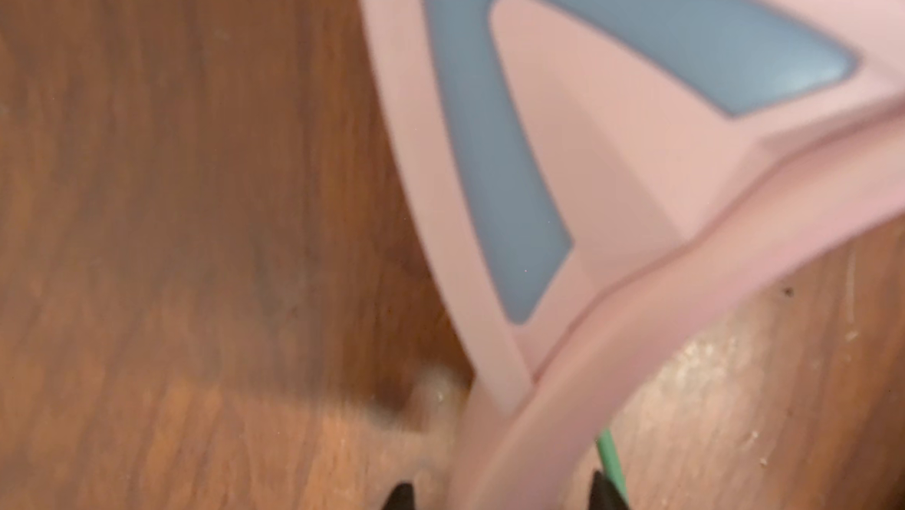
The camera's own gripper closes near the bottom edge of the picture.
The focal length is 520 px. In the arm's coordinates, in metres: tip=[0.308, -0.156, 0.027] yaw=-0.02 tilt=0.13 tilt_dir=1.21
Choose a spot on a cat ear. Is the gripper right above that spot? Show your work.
Cat ear: pixel (540, 51)
Going straight down, the gripper lands at: (498, 434)
Offset right in the image ≈ 0.003 m
Offset up in the image ≈ 0.076 m
Image right, in the arm's axes = (cos(yaw), sin(yaw)) = (cos(-0.02), sin(-0.02)) = (1.000, -0.020)
Image up, in the arm's axes = (-sin(yaw), cos(yaw)) = (0.020, 1.000)
Move = offset right * image right + offset up * image up = 0.003 * (1.000, -0.020) + 0.076 * (0.020, 1.000) = (0.005, 0.076) m
Goal = tip + move = (0.308, -0.156) + (0.005, 0.076) = (0.313, -0.080) m
Length of the move = sqrt(0.005^2 + 0.076^2) = 0.076 m
Lined up (within 0.02 m)? 0.076 >= 0.02, so no
